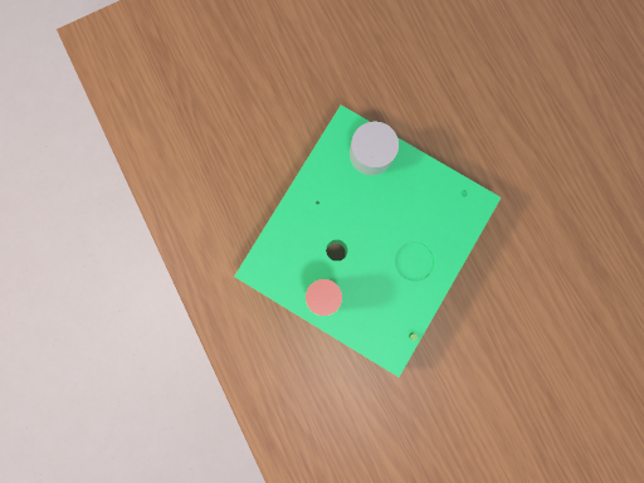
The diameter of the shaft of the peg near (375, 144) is 48 mm.
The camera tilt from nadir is 6 degrees.
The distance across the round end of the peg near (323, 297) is 33 mm.
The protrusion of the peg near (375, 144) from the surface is 30 mm.
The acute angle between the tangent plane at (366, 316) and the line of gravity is 90 degrees.
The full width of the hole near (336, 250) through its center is 23 mm.
